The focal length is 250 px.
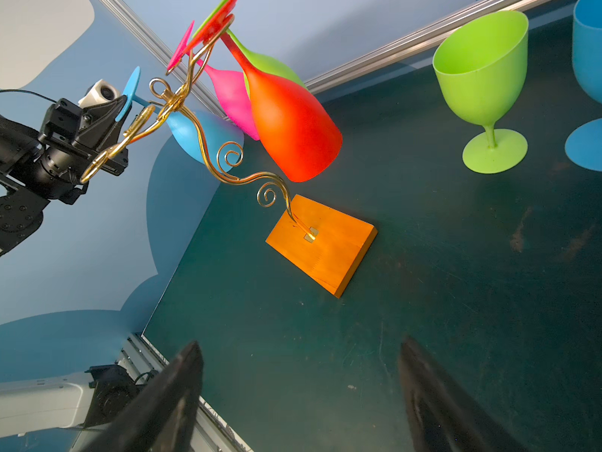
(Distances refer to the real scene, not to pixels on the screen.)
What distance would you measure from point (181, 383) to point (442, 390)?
0.077m

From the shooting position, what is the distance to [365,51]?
0.556m

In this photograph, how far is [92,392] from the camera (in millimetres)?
427

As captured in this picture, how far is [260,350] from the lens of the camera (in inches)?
17.78

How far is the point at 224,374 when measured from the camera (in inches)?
18.78

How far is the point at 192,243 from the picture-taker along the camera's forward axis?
0.801 metres

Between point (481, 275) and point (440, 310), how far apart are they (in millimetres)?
60

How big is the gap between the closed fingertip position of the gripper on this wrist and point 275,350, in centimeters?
37.0

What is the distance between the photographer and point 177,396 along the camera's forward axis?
3.14 inches

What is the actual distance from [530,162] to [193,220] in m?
0.864

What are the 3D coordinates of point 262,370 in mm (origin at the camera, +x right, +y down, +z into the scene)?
(-64, 220, 432)

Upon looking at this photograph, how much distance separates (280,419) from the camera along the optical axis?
0.378 metres

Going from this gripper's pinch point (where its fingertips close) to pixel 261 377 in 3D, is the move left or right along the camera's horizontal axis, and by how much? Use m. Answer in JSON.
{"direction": "left", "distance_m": 0.062}

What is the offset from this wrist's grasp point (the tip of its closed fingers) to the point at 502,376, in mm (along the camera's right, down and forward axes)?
(201, 93, 167)

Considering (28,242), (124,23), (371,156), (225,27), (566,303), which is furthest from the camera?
(124,23)

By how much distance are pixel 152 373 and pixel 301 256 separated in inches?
17.09

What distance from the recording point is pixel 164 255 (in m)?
0.814

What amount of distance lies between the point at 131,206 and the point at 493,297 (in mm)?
849

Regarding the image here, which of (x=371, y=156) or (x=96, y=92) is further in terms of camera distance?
(x=371, y=156)

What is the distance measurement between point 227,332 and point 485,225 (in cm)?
47.4

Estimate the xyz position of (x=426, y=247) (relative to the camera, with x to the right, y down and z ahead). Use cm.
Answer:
(17.4, 2.7, 36.2)

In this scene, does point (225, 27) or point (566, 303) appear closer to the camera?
point (225, 27)

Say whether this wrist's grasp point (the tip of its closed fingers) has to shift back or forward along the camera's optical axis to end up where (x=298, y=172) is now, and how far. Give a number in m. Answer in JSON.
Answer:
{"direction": "forward", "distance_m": 0.192}

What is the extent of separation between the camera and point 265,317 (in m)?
0.479

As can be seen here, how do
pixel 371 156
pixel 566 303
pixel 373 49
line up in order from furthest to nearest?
1. pixel 373 49
2. pixel 371 156
3. pixel 566 303

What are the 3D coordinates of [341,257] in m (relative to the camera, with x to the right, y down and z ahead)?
(0.064, 0.045, 0.414)
